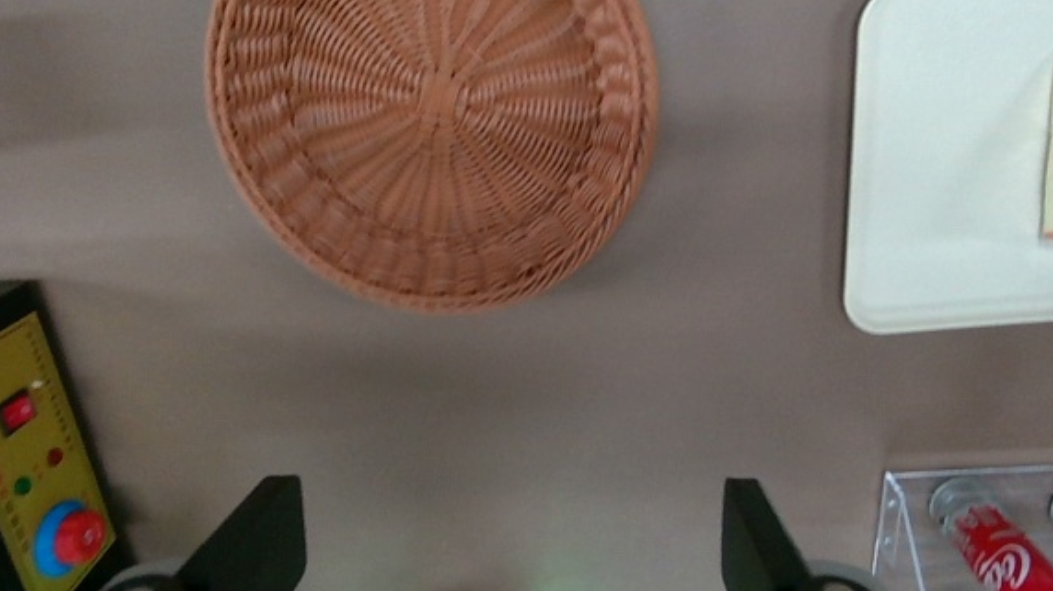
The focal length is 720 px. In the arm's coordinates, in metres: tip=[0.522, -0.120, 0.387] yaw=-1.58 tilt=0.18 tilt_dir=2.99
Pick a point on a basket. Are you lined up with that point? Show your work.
Basket: at (433, 81)
Spot straight below the gripper: (564, 159)
Error right in the picture ≈ -0.091 m
Error up in the picture ≈ 0.055 m
Picture right, in the arm's axes = (cos(yaw), sin(yaw)) = (cos(-1.58), sin(-1.58)) = (-0.009, -1.000)
Picture up, in the arm's axes = (-sin(yaw), cos(yaw)) = (1.000, -0.009)
Move = error right × picture right + error up × picture up = -0.091 × (-0.009, -1.000) + 0.055 × (1.000, -0.009) = (0.056, 0.091) m
New position = tip + move = (0.522, -0.120) + (0.056, 0.091) = (0.578, -0.029) m
Distance to move = √(0.056² + 0.091²) = 0.107 m
Lined up (within 0.02 m)? 0.107 ≥ 0.02, so no
